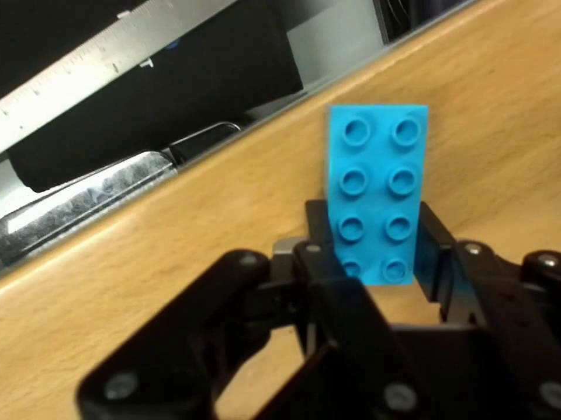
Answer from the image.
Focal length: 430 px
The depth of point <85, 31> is 29.0cm.
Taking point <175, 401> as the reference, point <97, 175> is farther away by 23.7cm.
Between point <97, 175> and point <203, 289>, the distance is 24.9cm.
